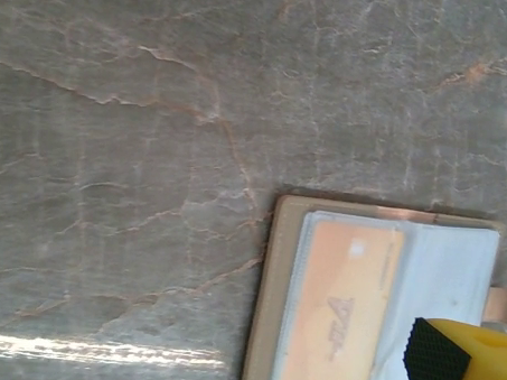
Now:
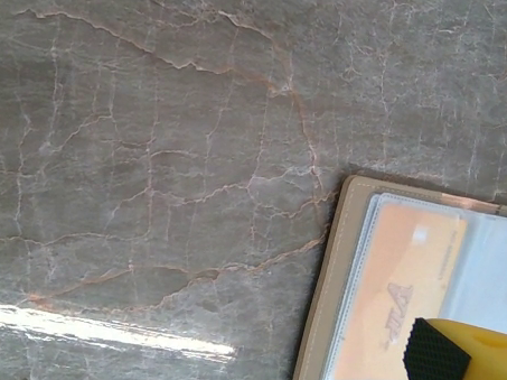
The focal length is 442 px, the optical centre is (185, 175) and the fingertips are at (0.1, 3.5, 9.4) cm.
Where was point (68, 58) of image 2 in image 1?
out of view
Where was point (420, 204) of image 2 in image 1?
[355, 219]
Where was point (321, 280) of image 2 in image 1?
[261, 298]
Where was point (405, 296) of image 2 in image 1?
[347, 308]
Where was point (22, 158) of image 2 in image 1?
out of view
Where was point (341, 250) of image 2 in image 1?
[279, 268]
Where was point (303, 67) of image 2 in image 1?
[230, 94]
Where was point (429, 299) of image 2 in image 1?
[371, 310]
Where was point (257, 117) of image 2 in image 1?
[186, 145]
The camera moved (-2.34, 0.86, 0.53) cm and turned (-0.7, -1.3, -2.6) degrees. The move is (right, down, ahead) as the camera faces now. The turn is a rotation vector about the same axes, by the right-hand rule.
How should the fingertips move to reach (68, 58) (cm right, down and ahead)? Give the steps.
In image 1: out of view, so can't triangulate
Depth ≈ 14.6 cm
Right of the camera = (x − centre x) × depth ÷ focal length = (68 − 185) × 14.6 ÷ 442 = -3.9 cm
Down from the camera = (y − centre y) × depth ÷ focal length = (58 − 175) × 14.6 ÷ 442 = -3.9 cm
Offset = (right, down, depth) − fingertips = (-3.9, -3.9, 14.6) − (0.1, 3.5, 9.4) = (-4.0, -7.4, 5.2) cm
Between the fingers? no
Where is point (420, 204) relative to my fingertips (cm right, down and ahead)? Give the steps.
In image 1: (355, 219)
Lens distortion: small
Without the rotation = (355, 219) rotated by (0.7, 1.3, 2.6) degrees = (364, 222)
Disparity in x = 364 − 420 = -56 px
Pixels from centre = 364 − 185 = 179 px
Depth = (focal length × move right − pixels from centre × move ahead) ÷ disparity = (442 × (-2.34) − 179 × 0.53) ÷ (-56) = (-1034.28 − 94.87) ÷ (-56) = -1129.15 ÷ (-56) = 20.2 cm
Right of the camera = (x − centre x) × depth ÷ focal length = (420 − 185) × 20.2 ÷ 442 = 10.7 cm
Down from the camera = (y − centre y) × depth ÷ focal length = (204 − 175) × 20.2 ÷ 442 = 1.3 cm
Offset = (right, down, depth) − fingertips = (10.7, 1.3, 20.2) − (0.1, 3.5, 9.4) = (10.6, -2.2, 10.8) cm
Between the fingers? no
